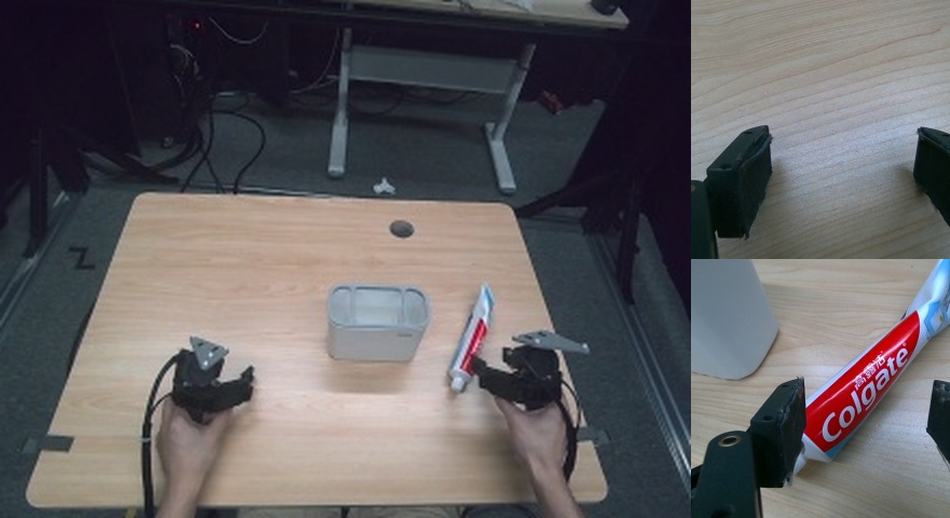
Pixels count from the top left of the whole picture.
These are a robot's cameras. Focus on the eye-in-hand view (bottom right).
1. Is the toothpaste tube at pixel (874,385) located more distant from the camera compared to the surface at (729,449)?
Yes.
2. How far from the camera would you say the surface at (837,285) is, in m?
The depth is 0.237 metres.
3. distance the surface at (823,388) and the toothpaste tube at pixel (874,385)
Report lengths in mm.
My estimate is 30 millimetres.
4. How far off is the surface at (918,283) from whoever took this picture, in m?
0.220 metres, roughly.
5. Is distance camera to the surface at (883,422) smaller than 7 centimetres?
No.
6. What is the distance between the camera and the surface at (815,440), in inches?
The surface at (815,440) sits about 4.9 inches away.
